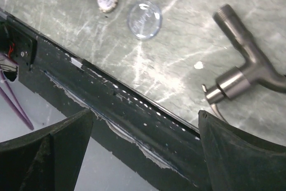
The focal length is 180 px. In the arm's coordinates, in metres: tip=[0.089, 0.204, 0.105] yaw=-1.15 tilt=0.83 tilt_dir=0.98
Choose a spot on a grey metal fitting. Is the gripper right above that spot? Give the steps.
Grey metal fitting: pixel (249, 71)
Spot straight below the gripper: (185, 92)
Error right in the picture ≈ 0.071 m
Error up in the picture ≈ 0.032 m
Picture right, in the arm's axes = (cos(yaw), sin(yaw)) = (cos(-1.15), sin(-1.15)) = (0.408, -0.913)
Picture up, in the arm's axes = (-sin(yaw), cos(yaw)) = (0.913, 0.408)
Move = error right * picture right + error up * picture up = 0.071 * (0.408, -0.913) + 0.032 * (0.913, 0.408) = (0.058, -0.052) m
New position = tip + move = (0.089, 0.204) + (0.058, -0.052) = (0.147, 0.152) m
Length of the move = sqrt(0.058^2 + (-0.052)^2) = 0.078 m
Lined up (within 0.02 m)? 0.078 >= 0.02, so no
